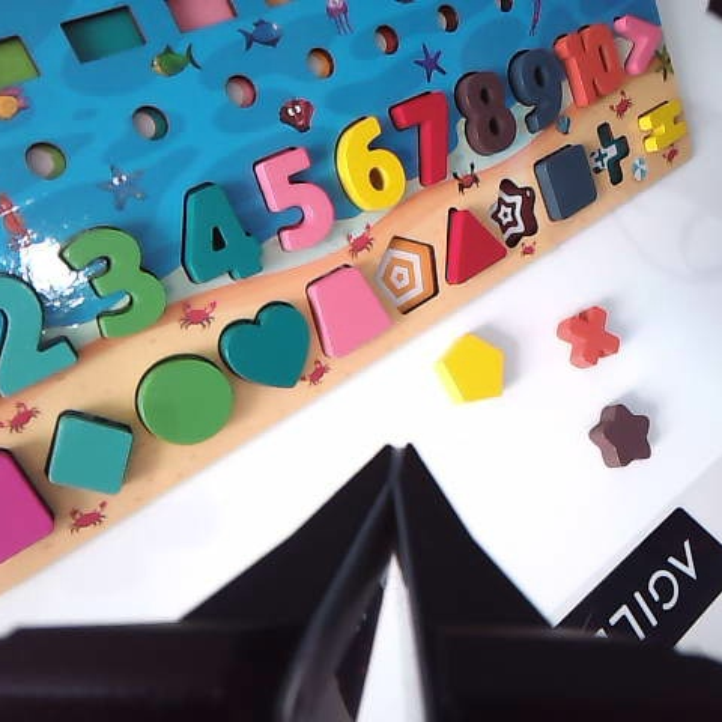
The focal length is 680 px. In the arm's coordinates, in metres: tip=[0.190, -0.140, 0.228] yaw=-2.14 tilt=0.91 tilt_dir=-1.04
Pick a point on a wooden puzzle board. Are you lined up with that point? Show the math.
Wooden puzzle board: pixel (98, 387)
Going straight down, the gripper lands at: (238, 530)
Offset right in the picture ≈ -0.059 m
Offset up in the picture ≈ 0.048 m
Picture right, in the arm's axes = (cos(yaw), sin(yaw)) = (cos(-2.14), sin(-2.14)) = (-0.539, -0.842)
Picture up, in the arm's axes = (-sin(yaw), cos(yaw)) = (0.842, -0.539)
Move = offset right × picture right + offset up × picture up = -0.059 × (-0.539, -0.842) + 0.048 × (0.842, -0.539) = (0.072, 0.024) m
Target = tip + move = (0.190, -0.140) + (0.072, 0.024) = (0.262, -0.116) m
Distance to move = √(0.072² + 0.024²) = 0.076 m
Lined up (within 0.02 m)? 0.076 ≥ 0.02, so no
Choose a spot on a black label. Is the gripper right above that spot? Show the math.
Black label: pixel (667, 582)
Going straight down, the gripper lands at: (238, 530)
Offset right in the picture ≈ 0.273 m
Offset up in the picture ≈ -0.022 m
Picture right, in the arm's axes = (cos(yaw), sin(yaw)) = (cos(-2.14), sin(-2.14)) = (-0.539, -0.842)
Picture up, in the arm's axes = (-sin(yaw), cos(yaw)) = (0.842, -0.539)
Move = offset right × picture right + offset up × picture up = 0.273 × (-0.539, -0.842) + (-0.022) × (0.842, -0.539) = (-0.166, -0.218) m
Target = tip + move = (0.190, -0.140) + (-0.166, -0.218) = (0.024, -0.358) m
Distance to move = √((-0.166)² + (-0.218)²) = 0.274 m
Lined up (within 0.02 m)? 0.274 ≥ 0.02, so no
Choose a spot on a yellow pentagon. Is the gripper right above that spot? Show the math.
Yellow pentagon: pixel (470, 369)
Going straight down, the gripper lands at: (238, 530)
Offset right in the picture ≈ 0.102 m
Offset up in the picture ≈ 0.077 m
Picture right, in the arm's axes = (cos(yaw), sin(yaw)) = (cos(-2.14), sin(-2.14)) = (-0.539, -0.842)
Picture up, in the arm's axes = (-sin(yaw), cos(yaw)) = (0.842, -0.539)
Move = offset right × picture right + offset up × picture up = 0.102 × (-0.539, -0.842) + 0.077 × (0.842, -0.539) = (0.010, -0.127) m
Target = tip + move = (0.190, -0.140) + (0.010, -0.127) = (0.200, -0.267) m
Distance to move = √(0.010² + (-0.127)²) = 0.127 m
Lined up (within 0.02 m)? 0.127 ≥ 0.02, so no
